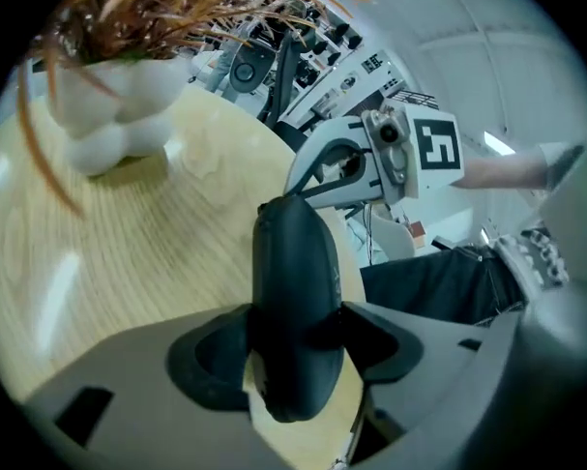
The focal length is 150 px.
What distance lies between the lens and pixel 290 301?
0.301 feet

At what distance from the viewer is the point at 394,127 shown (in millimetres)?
95

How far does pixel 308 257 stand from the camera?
0.335ft

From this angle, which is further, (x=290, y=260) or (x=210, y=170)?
(x=210, y=170)

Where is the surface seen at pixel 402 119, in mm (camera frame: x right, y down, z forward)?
(98, -104, 91)

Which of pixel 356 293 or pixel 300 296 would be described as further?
pixel 356 293

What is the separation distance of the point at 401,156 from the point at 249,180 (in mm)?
164

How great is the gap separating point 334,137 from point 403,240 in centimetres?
101.8

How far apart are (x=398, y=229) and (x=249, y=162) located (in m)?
1.03

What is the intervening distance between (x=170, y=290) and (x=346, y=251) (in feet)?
0.81

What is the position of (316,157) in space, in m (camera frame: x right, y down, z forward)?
(0.021, -0.072, 0.124)

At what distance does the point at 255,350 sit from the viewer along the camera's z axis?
0.307 feet

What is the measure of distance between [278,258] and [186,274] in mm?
67

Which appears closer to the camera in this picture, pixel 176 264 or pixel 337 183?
pixel 176 264

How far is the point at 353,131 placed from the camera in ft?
0.39

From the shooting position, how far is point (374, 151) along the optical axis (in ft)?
0.41

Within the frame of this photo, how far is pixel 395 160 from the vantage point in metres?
0.12

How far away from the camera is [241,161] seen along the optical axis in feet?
0.52

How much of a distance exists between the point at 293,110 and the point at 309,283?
311.2 cm

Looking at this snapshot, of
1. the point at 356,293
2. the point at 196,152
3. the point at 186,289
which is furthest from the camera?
the point at 356,293

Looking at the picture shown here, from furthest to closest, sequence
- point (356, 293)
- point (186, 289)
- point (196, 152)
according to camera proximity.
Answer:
1. point (356, 293)
2. point (196, 152)
3. point (186, 289)

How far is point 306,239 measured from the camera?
10.6 centimetres

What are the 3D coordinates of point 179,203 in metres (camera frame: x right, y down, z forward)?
(-0.091, -0.025, 0.098)
